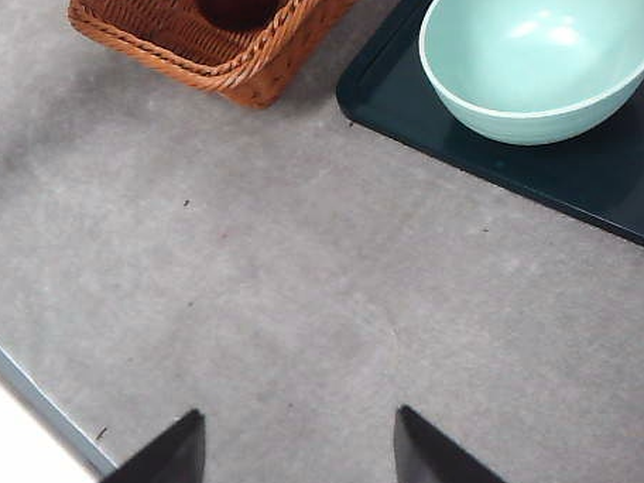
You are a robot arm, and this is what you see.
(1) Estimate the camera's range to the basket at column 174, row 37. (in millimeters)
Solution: The camera is separated from the basket at column 174, row 37 by 507 millimeters.
